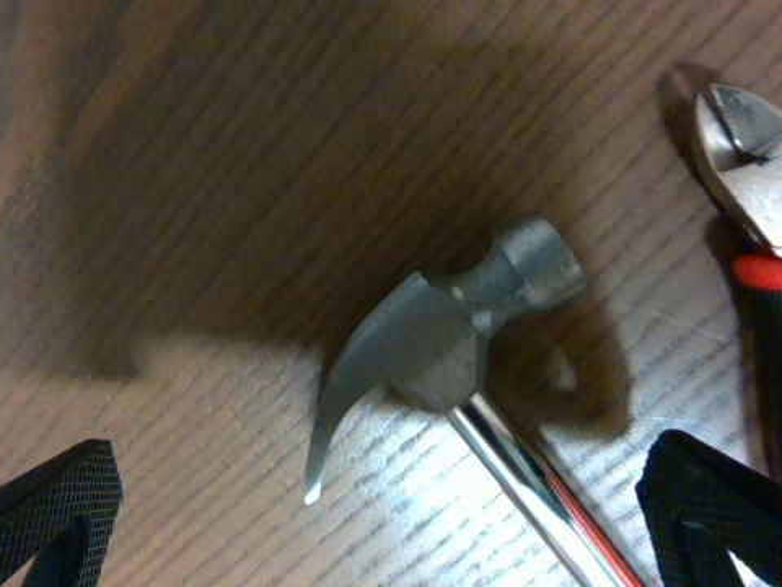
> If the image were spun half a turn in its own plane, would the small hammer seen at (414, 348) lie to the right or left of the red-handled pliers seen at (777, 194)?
Right
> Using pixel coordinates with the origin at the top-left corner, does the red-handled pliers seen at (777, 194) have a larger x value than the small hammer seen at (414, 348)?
Yes
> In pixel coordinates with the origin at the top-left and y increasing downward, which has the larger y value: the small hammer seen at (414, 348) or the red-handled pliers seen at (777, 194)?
The small hammer
